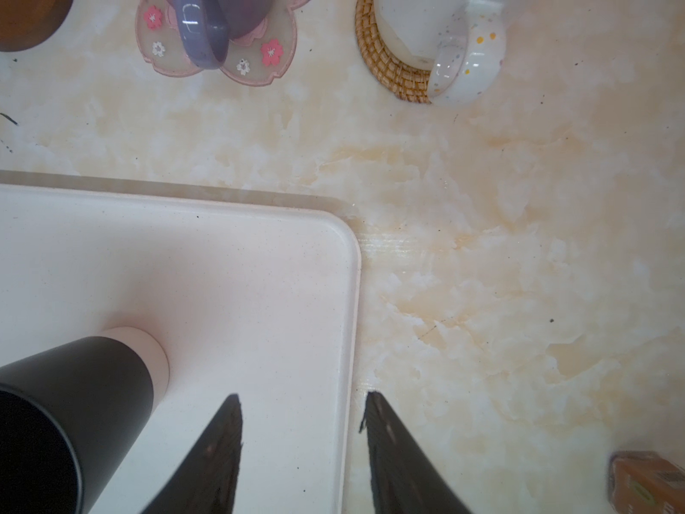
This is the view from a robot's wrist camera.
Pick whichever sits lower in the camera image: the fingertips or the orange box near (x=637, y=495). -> the orange box near (x=637, y=495)
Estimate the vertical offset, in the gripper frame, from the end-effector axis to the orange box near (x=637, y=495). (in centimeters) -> down by 15.3 centimeters
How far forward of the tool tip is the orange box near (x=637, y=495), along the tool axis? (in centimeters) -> 5.1 centimeters
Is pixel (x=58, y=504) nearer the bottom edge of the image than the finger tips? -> yes
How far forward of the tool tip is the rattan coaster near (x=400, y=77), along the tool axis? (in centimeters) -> 17.7 centimeters
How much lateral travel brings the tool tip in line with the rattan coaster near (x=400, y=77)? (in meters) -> right by 0.070 meters
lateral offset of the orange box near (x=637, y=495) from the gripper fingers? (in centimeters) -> right by 24.2 centimeters
